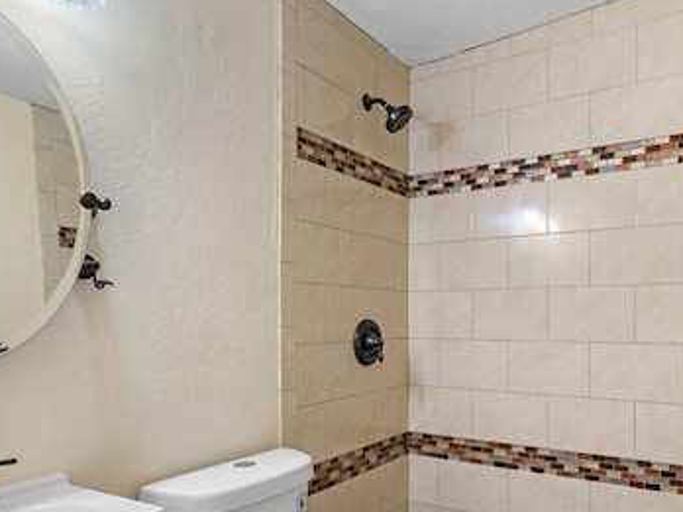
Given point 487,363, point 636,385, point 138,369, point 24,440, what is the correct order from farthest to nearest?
point 487,363 → point 636,385 → point 138,369 → point 24,440

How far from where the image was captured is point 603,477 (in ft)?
6.15

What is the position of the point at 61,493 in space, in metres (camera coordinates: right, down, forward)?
(-0.56, 0.48, 1.17)

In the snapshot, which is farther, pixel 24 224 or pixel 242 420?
pixel 242 420

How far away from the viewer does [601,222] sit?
6.47 feet

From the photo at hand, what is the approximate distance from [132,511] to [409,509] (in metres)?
1.55

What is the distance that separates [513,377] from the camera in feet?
6.93

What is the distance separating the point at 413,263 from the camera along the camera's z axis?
7.97ft

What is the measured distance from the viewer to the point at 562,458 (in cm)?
196

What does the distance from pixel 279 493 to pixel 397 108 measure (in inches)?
54.3

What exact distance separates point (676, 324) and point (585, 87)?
2.90 ft

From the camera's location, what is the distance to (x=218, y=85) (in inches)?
66.3

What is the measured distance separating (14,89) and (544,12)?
1.71 m

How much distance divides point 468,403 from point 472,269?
0.53 meters

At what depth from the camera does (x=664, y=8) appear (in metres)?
1.92

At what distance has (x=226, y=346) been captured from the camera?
163cm

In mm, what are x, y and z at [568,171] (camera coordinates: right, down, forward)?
(819, -298, 2062)

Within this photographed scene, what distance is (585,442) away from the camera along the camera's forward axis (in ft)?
6.30

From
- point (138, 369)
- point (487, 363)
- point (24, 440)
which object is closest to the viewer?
point (24, 440)

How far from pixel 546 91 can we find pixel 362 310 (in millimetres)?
1053

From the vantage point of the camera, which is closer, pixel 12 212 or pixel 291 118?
pixel 12 212

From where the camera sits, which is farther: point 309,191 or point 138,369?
point 309,191

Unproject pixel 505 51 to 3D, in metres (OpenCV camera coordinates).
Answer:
(0.63, -0.77, 2.27)
